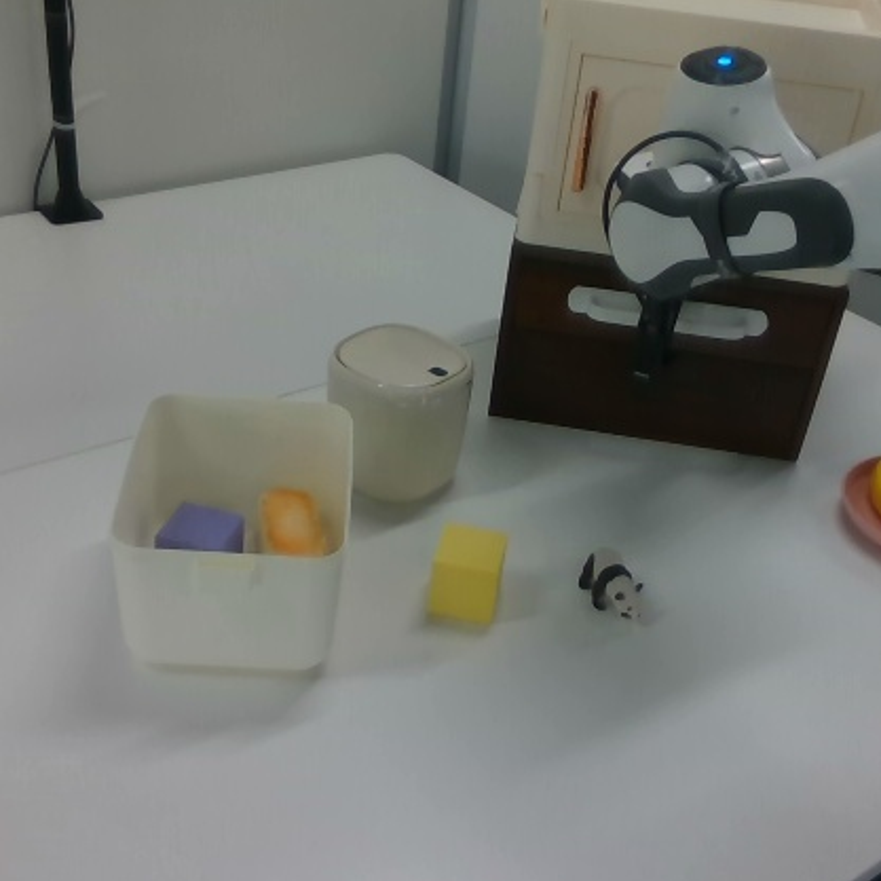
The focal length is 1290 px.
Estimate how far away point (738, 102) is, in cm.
101.4
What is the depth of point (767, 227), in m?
0.876
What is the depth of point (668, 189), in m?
0.978
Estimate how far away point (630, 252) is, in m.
1.006
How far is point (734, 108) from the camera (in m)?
1.016
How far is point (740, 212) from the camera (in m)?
0.895
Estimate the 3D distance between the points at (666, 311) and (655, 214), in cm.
24.6
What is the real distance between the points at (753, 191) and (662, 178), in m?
0.120
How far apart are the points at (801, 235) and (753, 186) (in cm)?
6.3
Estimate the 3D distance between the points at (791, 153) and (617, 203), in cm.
14.2
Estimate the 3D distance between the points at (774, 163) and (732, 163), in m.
0.033
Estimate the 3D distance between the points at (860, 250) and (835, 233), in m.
0.020
